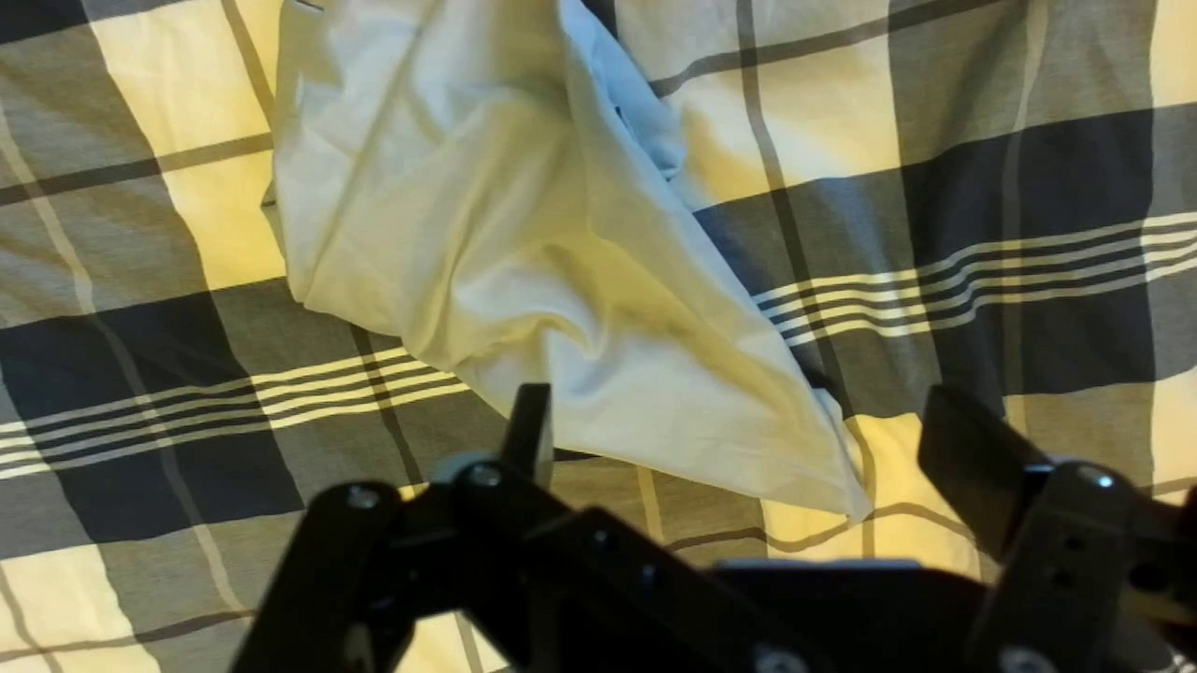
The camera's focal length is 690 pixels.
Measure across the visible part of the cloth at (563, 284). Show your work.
Real size ≈ 19.0 cm
Edge pixels: (497, 407), (662, 104)
Size in pixels = √((662 − 497)² + (407 − 104)²) = 345 px
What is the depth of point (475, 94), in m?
0.322
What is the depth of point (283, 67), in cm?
35.3
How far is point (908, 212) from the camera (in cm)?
40.4
